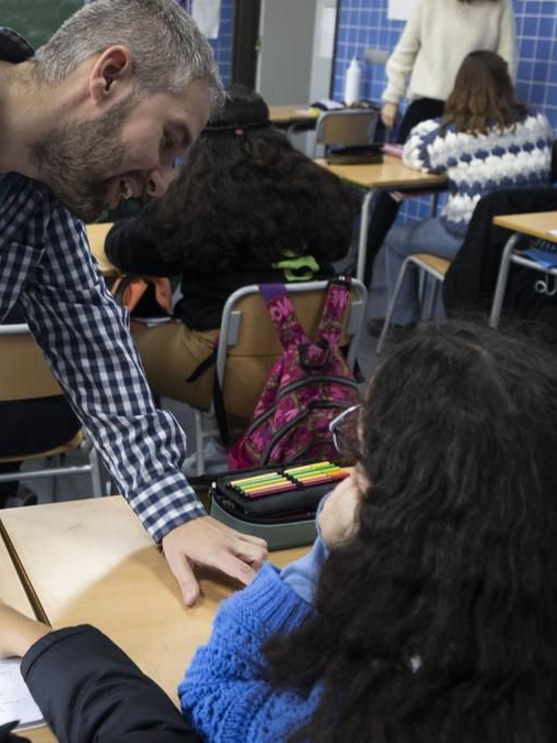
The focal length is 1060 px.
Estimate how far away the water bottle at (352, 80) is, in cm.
672.7
